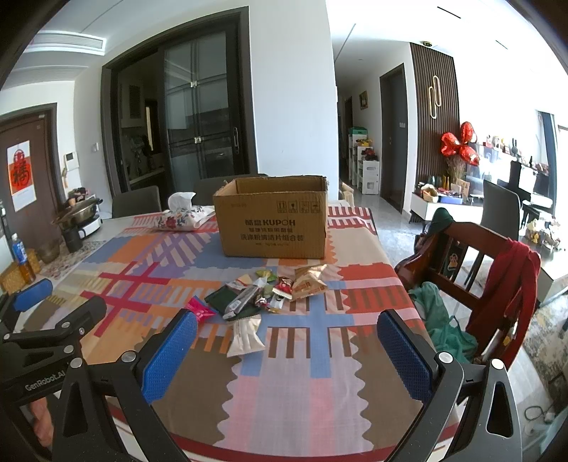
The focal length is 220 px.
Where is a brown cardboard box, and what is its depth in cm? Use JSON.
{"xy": [269, 217], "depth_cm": 43.4}
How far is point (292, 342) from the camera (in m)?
0.28
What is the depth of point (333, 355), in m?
0.26
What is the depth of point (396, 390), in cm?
19.5
